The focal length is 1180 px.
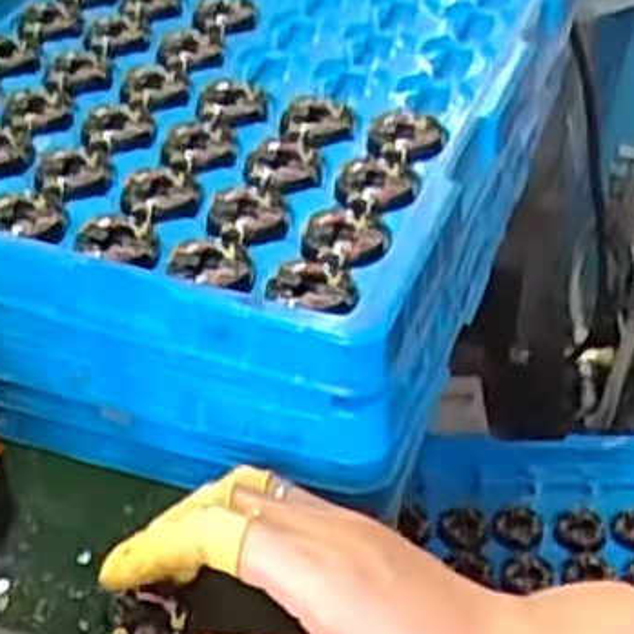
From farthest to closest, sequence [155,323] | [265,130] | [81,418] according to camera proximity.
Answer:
[265,130] > [81,418] > [155,323]

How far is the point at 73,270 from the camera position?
1.362ft

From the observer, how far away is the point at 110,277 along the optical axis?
0.413 metres

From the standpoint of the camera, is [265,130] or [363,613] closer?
[363,613]

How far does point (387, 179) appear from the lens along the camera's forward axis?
1.571 feet

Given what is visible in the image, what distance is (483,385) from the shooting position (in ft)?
3.524

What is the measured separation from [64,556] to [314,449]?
0.104 metres

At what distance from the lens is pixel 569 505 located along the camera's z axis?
2.691 ft

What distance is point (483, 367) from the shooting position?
3.498 ft

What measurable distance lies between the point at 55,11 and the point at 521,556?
44.5 cm

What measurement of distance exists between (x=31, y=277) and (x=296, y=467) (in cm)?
11.9

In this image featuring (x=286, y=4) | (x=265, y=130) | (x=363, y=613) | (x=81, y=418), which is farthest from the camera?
(x=286, y=4)

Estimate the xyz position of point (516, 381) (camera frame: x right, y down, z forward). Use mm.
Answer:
(178, 59, 1080)

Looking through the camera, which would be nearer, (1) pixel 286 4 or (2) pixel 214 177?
(2) pixel 214 177

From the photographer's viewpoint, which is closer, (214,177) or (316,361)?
(316,361)

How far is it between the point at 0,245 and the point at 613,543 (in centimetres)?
49.9

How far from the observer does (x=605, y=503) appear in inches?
32.36

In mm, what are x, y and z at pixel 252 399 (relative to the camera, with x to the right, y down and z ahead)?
(-23, 30, 419)

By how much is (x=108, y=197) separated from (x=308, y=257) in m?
0.091

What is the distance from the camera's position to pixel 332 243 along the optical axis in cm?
44.6

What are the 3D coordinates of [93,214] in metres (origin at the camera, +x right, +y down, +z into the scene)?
(-0.087, -0.040, 0.456)

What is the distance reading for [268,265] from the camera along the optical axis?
0.436 meters

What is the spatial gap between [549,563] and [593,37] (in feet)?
2.827
